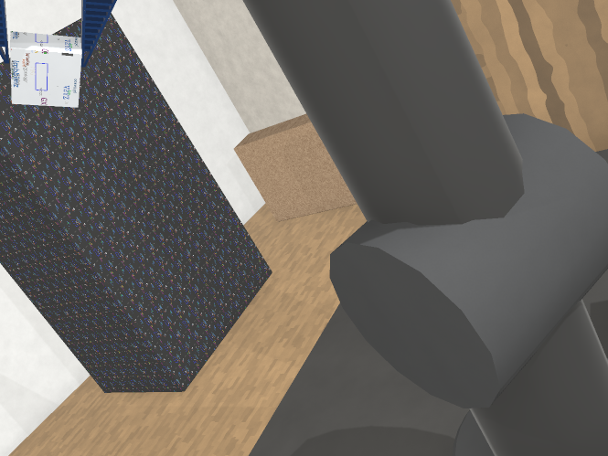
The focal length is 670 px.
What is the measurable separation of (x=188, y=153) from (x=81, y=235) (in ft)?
2.221

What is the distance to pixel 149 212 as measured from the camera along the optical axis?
268.6cm

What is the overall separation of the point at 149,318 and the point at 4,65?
1.062 m

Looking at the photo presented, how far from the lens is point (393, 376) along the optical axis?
0.598m

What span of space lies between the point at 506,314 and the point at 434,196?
6.2cm

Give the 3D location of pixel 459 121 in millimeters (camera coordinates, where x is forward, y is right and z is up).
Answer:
(299, 69, 47)

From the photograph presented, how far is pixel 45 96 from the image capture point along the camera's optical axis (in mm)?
749

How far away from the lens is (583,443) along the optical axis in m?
0.369

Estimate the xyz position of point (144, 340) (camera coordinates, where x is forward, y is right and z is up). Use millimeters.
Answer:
(2572, -615, -435)

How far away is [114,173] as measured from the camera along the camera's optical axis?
8.478ft

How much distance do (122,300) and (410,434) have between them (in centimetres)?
213.3

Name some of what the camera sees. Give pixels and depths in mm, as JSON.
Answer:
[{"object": "box", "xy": [45, 69], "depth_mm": 721}]

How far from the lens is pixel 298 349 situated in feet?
8.319

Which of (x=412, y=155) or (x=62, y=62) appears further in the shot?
(x=62, y=62)

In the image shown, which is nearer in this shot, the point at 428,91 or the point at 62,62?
the point at 428,91

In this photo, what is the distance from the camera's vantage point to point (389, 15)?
27.9 cm

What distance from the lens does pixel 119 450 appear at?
8.349 feet
